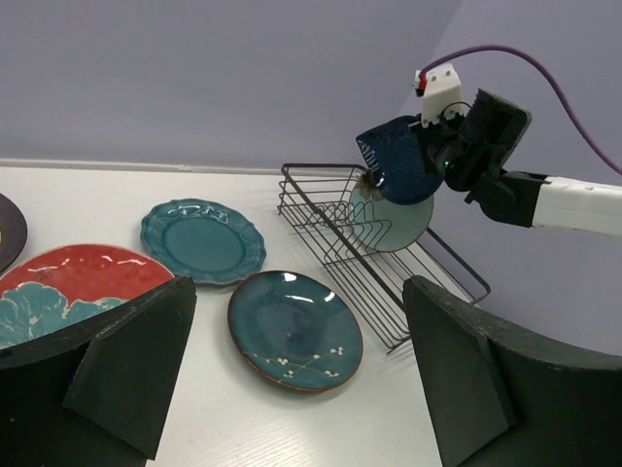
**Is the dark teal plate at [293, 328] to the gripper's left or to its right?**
It's left for the dark teal plate at [293, 328].

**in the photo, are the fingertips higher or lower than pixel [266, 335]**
The fingertips are higher in the photo.

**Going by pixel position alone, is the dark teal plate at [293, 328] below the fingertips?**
Yes.

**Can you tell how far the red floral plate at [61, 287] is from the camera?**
Maybe 471 mm.

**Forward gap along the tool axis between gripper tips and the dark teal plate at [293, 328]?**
Around 178 mm to go.

